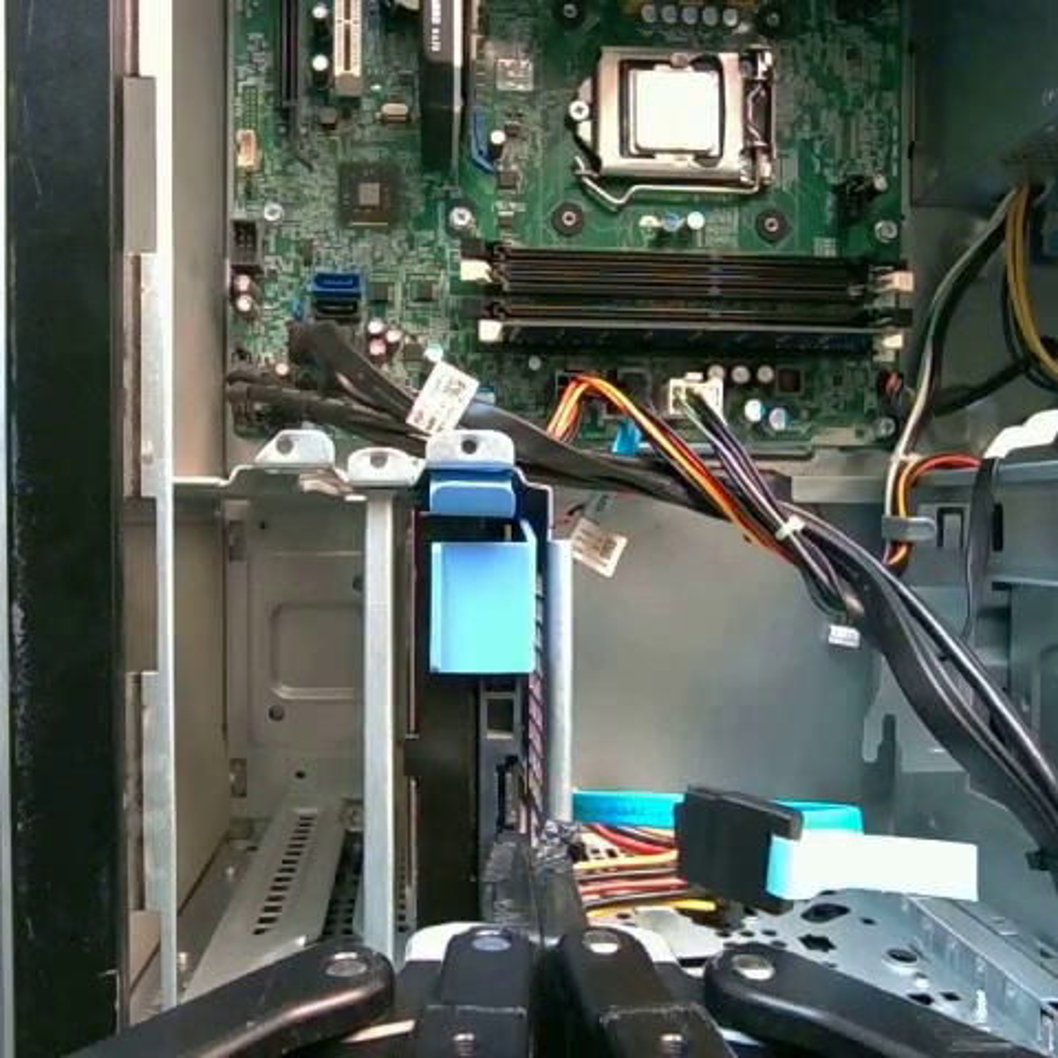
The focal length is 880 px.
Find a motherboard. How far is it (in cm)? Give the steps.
Location: (527, 192)
Endpoints: (232, 228), (900, 228)
Size in pixels = 900 - 232 = 668 px
Actual size ≈ 24.0 cm
Distance from the camera = focal length * actual size / size in pixels = 880 * 24.0 / 668 = 31.6 cm
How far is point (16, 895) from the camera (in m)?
0.15
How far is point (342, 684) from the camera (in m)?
0.32
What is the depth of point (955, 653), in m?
0.24
